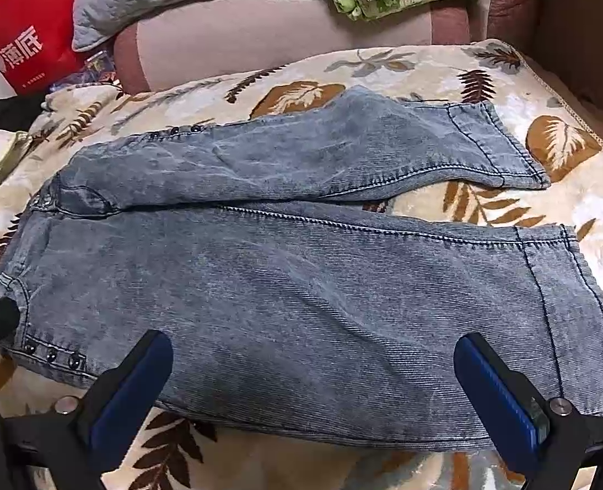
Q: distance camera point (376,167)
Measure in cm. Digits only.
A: 28.7
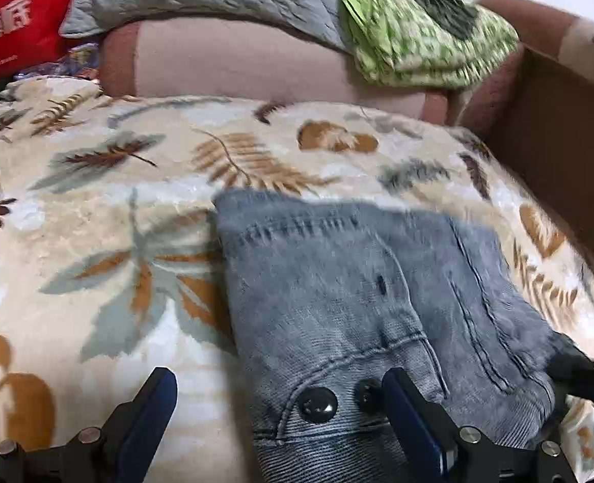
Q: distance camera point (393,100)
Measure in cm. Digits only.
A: 62.6
